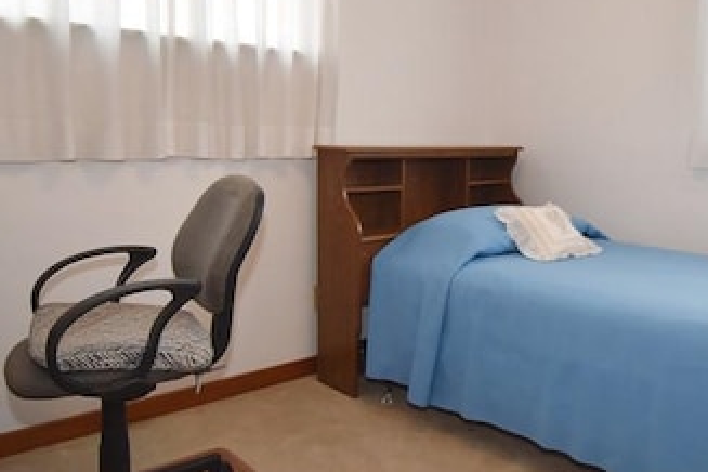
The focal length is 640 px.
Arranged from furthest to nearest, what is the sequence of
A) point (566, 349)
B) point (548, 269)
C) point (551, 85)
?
1. point (551, 85)
2. point (548, 269)
3. point (566, 349)

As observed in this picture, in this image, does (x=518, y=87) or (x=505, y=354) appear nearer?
(x=505, y=354)

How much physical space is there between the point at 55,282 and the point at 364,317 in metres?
1.27

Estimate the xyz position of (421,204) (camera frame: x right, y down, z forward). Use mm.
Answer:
(375, -170, 3413)

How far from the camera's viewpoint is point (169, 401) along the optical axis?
301 cm

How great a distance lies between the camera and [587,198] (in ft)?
10.8

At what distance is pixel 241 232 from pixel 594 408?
1228mm

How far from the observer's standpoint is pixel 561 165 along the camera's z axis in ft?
11.2

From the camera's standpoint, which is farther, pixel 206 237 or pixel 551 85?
pixel 551 85

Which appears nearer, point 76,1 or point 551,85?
point 76,1

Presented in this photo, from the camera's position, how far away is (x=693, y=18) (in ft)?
8.81

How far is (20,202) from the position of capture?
2614 millimetres

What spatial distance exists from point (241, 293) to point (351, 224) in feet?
2.00

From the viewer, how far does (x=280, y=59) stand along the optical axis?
3009mm

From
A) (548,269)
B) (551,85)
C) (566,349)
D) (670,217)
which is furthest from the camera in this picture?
(551,85)

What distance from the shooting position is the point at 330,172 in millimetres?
3067

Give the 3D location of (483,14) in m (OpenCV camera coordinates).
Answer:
(0.81, -1.38, 3.80)

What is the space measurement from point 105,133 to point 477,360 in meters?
1.67

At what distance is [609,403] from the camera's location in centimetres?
196

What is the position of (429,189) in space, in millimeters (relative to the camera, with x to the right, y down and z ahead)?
(425, -254, 3442)

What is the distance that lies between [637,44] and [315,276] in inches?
79.0

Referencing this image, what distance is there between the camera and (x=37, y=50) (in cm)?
253

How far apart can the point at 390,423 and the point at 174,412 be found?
36.8 inches
